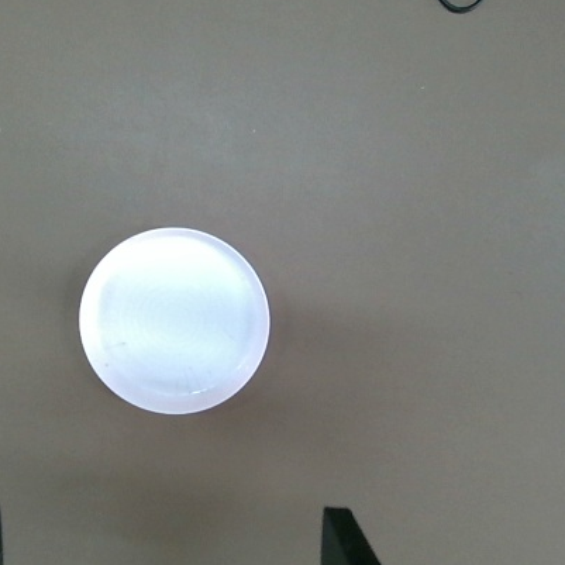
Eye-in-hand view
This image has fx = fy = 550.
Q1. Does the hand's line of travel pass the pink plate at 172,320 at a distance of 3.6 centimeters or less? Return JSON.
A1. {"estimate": true}

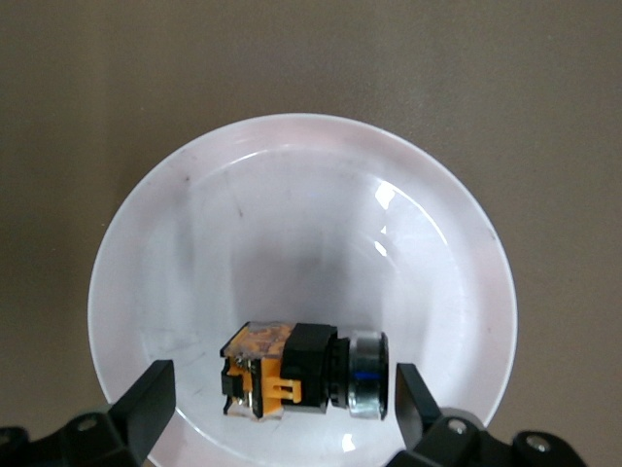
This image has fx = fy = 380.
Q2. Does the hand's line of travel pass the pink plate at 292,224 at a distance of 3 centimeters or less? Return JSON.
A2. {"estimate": false}

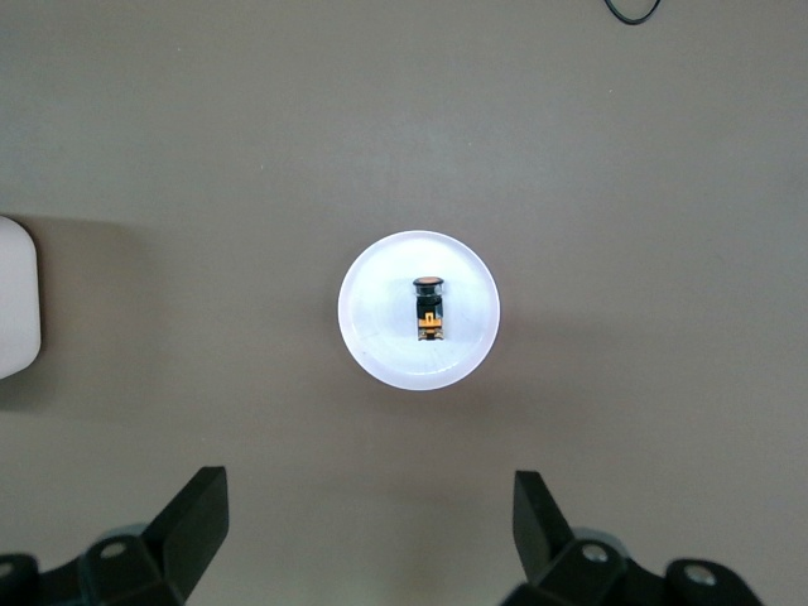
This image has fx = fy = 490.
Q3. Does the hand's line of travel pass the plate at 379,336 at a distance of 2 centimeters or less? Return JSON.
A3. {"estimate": false}

